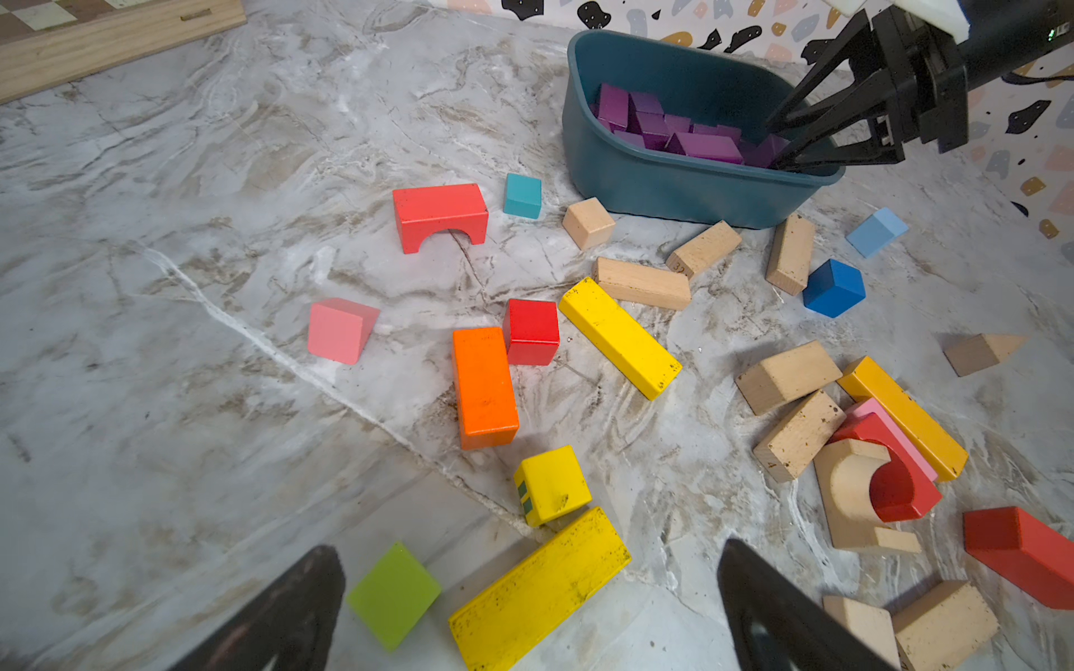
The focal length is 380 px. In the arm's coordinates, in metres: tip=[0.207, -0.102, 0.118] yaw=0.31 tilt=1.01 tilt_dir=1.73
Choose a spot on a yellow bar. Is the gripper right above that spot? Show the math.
Yellow bar: at (541, 586)
Spot straight below the gripper: (482, 568)
Gap right in the picture ≈ 0.026 m
Gap up in the picture ≈ -0.007 m
Picture right, in the arm's axes = (cos(yaw), sin(yaw)) = (cos(0.31), sin(0.31)) = (0.952, 0.305)
Picture up, in the arm's axes = (-sin(yaw), cos(yaw)) = (-0.305, 0.952)
Move = gap right × picture right + gap up × picture up = 0.026 × (0.952, 0.305) + (-0.007) × (-0.305, 0.952) = (0.027, 0.001) m
Target = tip + move = (0.207, -0.102) + (0.027, 0.001) = (0.234, -0.101) m
Distance to move = √(0.027² + 0.001²) = 0.027 m
Lined up (within 0.02 m)? 0.027 ≥ 0.02, so no
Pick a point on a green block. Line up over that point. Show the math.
Green block: at (395, 592)
Spot straight below the gripper: (482, 568)
Gap right in the picture ≈ -0.038 m
Gap up in the picture ≈ -0.009 m
Picture right, in the arm's axes = (cos(yaw), sin(yaw)) = (cos(0.31), sin(0.31)) = (0.952, 0.305)
Picture up, in the arm's axes = (-sin(yaw), cos(yaw)) = (-0.305, 0.952)
Move = gap right × picture right + gap up × picture up = -0.038 × (0.952, 0.305) + (-0.009) × (-0.305, 0.952) = (-0.033, -0.020) m
Target = tip + move = (0.207, -0.102) + (-0.033, -0.020) = (0.174, -0.122) m
Distance to move = √((-0.033)² + (-0.020)²) = 0.039 m
Lined up before moving (within 0.02 m)? 0.039 ≥ 0.02, so no
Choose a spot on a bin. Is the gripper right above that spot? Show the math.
Bin: at (669, 181)
Spot straight below the gripper: (482, 568)
Gap right in the picture ≈ 0.124 m
Gap up in the picture ≈ 0.247 m
Picture right, in the arm's axes = (cos(yaw), sin(yaw)) = (cos(0.31), sin(0.31)) = (0.952, 0.305)
Picture up, in the arm's axes = (-sin(yaw), cos(yaw)) = (-0.305, 0.952)
Move = gap right × picture right + gap up × picture up = 0.124 × (0.952, 0.305) + 0.247 × (-0.305, 0.952) = (0.043, 0.273) m
Target = tip + move = (0.207, -0.102) + (0.043, 0.273) = (0.250, 0.171) m
Distance to move = √(0.043² + 0.273²) = 0.276 m
Lined up (within 0.02 m)? 0.276 ≥ 0.02, so no
